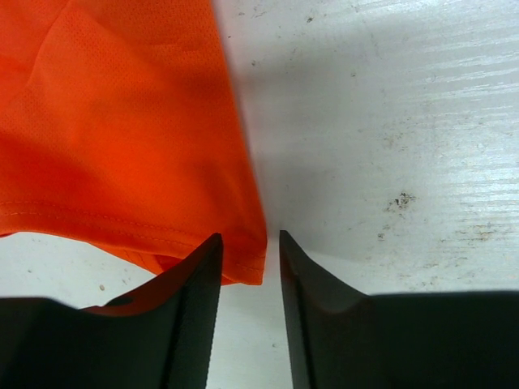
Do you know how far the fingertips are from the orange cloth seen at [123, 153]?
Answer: 0.076m.
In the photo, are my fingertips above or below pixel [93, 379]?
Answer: Above.
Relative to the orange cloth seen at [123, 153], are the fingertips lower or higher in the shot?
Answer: Lower.
